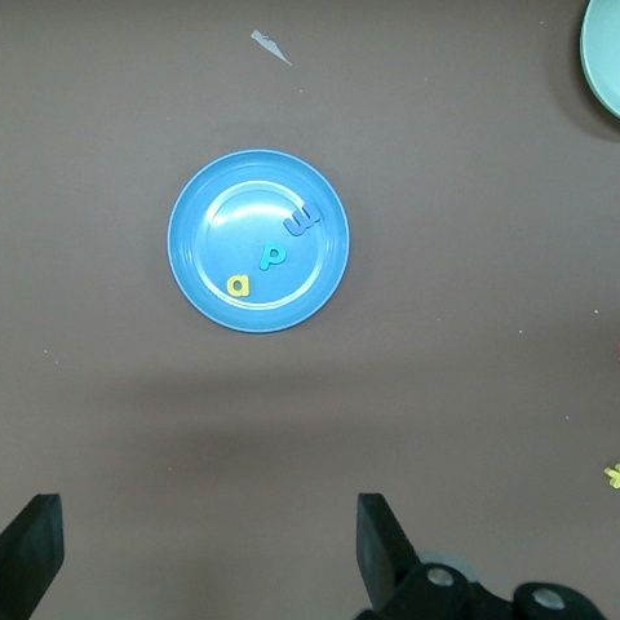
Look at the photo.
distance, fingertips to the blue plate seen at column 257, row 233: 42.7 centimeters
